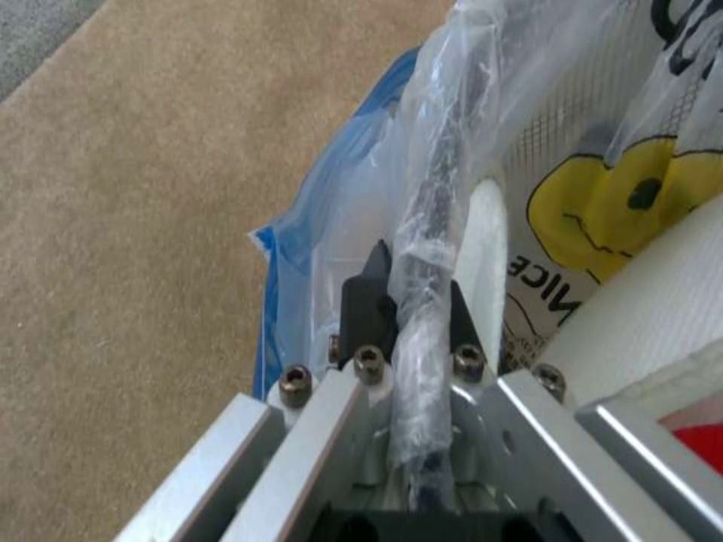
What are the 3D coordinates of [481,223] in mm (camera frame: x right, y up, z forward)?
(49, 16, 153)

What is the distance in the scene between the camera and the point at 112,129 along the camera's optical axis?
0.444m

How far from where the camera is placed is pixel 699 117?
14.9 cm

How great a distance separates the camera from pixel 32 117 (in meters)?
0.427

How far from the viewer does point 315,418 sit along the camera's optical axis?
79mm

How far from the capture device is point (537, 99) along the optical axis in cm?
15.4

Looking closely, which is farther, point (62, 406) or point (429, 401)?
point (62, 406)

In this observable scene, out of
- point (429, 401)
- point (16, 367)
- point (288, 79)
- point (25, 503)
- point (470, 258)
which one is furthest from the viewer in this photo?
point (288, 79)

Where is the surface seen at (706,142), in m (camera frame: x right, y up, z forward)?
(0.142, 0.041, 0.151)

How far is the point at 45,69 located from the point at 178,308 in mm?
300

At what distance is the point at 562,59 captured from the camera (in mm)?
147

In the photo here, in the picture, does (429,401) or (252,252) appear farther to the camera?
(252,252)

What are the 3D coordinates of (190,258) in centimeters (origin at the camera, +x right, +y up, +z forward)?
(-19.3, 1.3, 41.1)

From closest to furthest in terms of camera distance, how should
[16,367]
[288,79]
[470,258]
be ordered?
1. [470,258]
2. [16,367]
3. [288,79]

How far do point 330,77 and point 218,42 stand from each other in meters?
0.163

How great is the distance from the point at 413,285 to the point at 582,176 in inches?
4.59

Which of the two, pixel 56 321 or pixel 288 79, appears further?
pixel 288 79

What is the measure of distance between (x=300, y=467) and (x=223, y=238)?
39.2cm

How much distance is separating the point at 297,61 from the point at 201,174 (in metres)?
0.200

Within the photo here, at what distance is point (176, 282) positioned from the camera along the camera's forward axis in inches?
15.71

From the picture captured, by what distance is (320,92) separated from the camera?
53.1cm

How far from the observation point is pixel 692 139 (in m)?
0.154
